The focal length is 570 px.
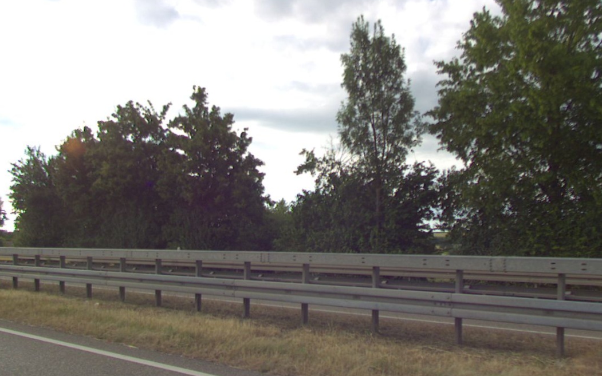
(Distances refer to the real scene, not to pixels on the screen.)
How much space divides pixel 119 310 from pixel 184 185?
55.4 feet

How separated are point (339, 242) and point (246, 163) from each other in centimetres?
1024

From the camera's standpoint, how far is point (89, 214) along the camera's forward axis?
121 feet

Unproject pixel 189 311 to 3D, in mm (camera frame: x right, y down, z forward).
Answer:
(-2270, 2430, 11320)

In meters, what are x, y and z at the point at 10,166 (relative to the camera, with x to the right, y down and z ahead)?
(-20.78, -1.56, 39.71)

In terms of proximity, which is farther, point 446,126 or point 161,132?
point 161,132

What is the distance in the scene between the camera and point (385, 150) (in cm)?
2187

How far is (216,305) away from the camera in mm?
12034

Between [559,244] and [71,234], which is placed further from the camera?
[71,234]

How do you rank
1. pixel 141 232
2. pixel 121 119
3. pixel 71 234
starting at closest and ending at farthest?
pixel 141 232
pixel 121 119
pixel 71 234

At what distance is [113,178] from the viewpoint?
31.3 m

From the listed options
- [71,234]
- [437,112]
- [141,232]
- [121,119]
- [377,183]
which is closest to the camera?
[437,112]

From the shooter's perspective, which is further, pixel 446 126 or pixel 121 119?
pixel 121 119

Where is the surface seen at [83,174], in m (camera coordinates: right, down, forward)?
(-14.02, -0.83, 36.14)

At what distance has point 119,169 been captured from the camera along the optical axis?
31272mm

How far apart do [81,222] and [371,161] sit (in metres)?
21.9

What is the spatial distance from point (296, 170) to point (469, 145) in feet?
23.8

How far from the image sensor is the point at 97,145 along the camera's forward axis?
130 feet

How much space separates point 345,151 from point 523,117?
330 inches

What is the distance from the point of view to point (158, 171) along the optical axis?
31785mm

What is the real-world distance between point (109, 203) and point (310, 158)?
16.7m

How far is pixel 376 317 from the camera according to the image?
9806mm

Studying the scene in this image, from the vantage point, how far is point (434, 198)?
854 inches
